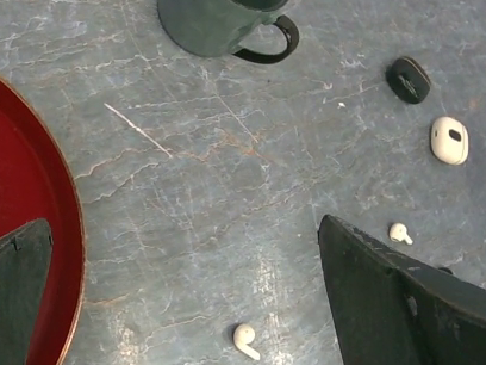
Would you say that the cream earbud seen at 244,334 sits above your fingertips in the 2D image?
No.

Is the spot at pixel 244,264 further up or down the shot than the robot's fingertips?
Down.

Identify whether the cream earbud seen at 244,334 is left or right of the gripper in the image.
Right.

